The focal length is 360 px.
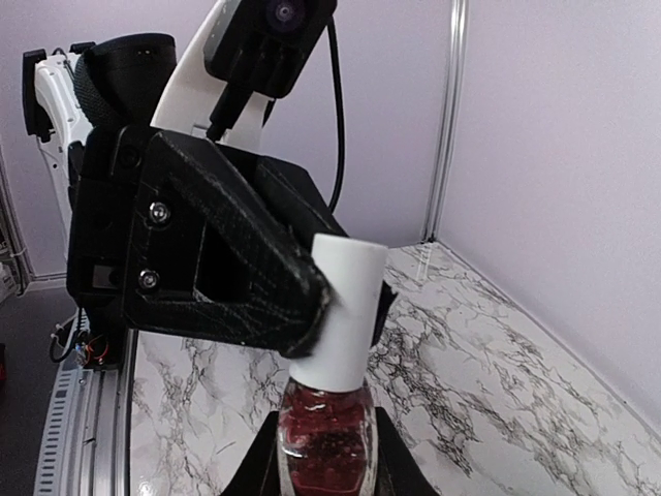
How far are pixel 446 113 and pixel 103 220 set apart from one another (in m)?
0.883

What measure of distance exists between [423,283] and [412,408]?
32.7cm

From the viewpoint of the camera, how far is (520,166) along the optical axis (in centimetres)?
65.3

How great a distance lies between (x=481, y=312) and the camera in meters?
0.631

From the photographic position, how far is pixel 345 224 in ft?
2.873

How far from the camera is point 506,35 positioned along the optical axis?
612mm

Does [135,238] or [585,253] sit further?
[585,253]

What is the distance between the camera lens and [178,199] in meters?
0.098

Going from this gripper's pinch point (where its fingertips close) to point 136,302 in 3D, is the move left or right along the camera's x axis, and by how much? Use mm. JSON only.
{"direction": "left", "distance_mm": 58}

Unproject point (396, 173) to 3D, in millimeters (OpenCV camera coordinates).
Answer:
(187, -179, 866)

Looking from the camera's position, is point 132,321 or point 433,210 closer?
point 132,321

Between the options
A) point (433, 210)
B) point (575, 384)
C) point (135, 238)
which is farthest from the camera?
point (433, 210)

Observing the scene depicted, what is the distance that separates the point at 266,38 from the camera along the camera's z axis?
0.109 m

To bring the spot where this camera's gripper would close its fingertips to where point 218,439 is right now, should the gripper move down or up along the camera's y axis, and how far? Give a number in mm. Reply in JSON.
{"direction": "down", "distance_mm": 185}

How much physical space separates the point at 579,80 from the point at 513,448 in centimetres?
61.2

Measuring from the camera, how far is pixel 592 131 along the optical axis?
18.77 inches

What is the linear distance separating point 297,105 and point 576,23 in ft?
1.925

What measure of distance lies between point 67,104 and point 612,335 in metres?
0.820

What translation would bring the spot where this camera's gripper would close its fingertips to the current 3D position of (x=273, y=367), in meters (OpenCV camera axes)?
(-0.071, 0.127, 0.404)

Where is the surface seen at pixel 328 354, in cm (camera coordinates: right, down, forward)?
(0.1, 2.1, 6.6)

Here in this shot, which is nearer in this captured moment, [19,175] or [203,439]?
[203,439]

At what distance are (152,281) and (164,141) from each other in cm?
4.2

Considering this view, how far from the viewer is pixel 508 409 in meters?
0.424

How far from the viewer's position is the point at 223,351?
0.518 meters

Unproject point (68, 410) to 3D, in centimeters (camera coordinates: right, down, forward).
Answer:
(-35.2, 23.1, 37.2)

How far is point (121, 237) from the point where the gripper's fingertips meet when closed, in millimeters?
91

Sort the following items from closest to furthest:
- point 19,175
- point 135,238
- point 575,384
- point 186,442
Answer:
point 135,238, point 186,442, point 575,384, point 19,175
